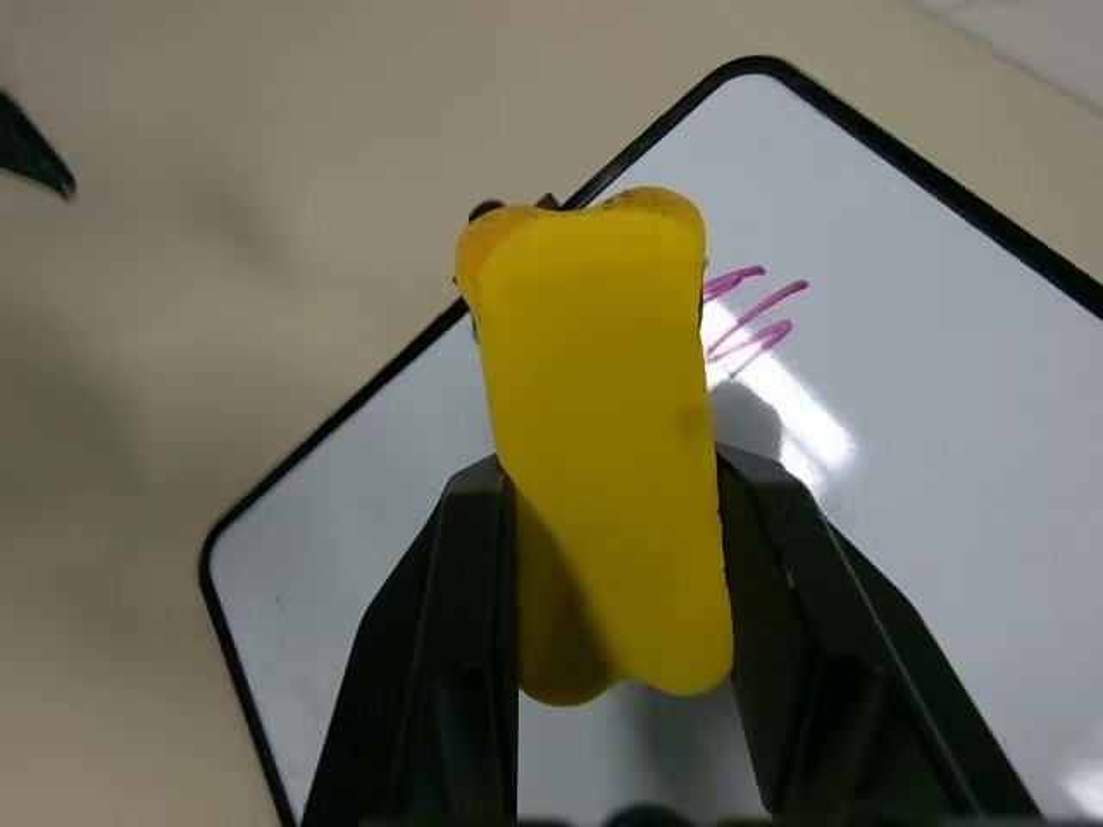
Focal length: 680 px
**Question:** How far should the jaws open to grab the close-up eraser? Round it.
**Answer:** 0.03 metres

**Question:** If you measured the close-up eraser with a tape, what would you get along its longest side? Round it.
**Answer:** 0.06 metres

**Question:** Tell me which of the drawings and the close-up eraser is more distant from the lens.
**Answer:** the drawings

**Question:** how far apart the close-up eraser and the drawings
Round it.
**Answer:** 0.08 metres

